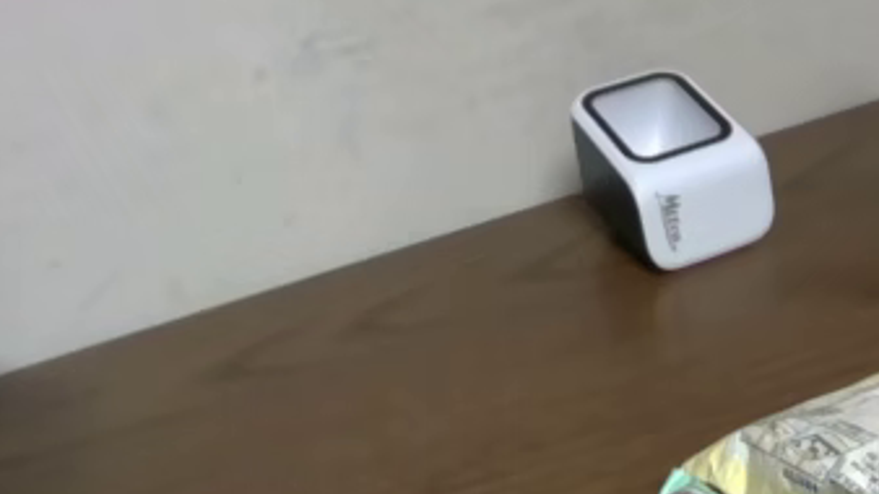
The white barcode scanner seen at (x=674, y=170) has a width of 4.4 in.
